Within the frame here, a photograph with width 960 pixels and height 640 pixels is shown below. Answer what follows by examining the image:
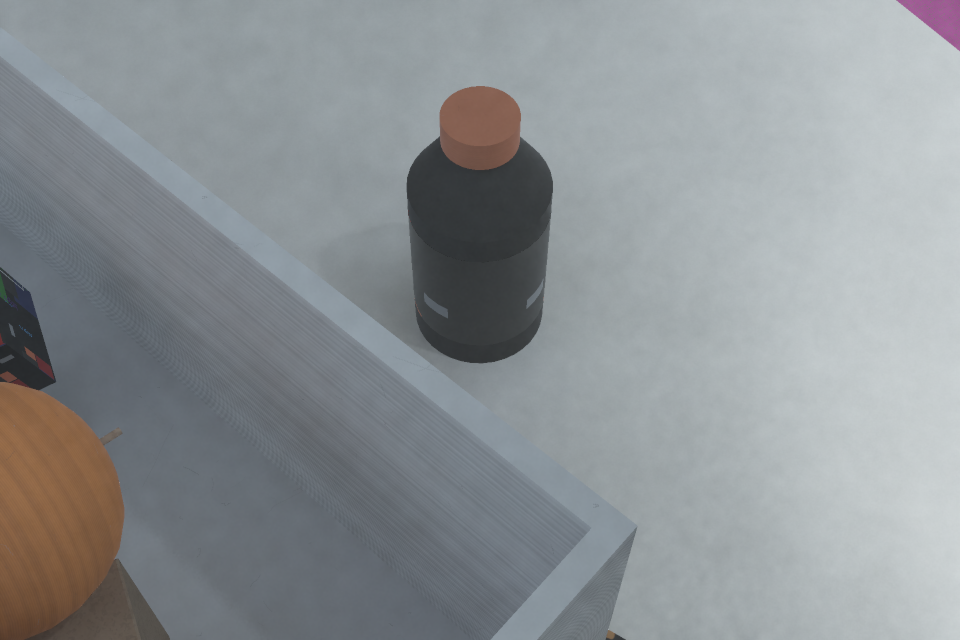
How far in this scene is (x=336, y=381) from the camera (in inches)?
14.19

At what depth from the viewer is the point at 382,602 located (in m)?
0.46

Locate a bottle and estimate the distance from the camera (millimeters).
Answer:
(479, 230), 447 millimeters

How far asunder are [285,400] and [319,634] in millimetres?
99

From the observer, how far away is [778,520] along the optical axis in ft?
1.58

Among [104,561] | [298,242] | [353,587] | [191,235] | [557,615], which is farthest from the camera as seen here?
[298,242]

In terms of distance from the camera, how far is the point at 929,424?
1.661ft

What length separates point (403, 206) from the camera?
0.57m

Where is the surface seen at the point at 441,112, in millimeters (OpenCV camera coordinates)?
(-14, -76, 433)

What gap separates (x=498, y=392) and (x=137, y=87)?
10.30 inches

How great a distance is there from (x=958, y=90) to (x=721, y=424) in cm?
24.7

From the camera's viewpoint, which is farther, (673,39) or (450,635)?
(673,39)

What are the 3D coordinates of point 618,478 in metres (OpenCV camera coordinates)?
(0.058, 0.066, 0.492)

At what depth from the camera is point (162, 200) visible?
365mm

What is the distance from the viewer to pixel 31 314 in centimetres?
46.4

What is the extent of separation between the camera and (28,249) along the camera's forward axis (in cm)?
55.0

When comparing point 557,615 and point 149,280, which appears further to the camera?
point 149,280

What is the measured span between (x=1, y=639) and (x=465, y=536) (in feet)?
0.45
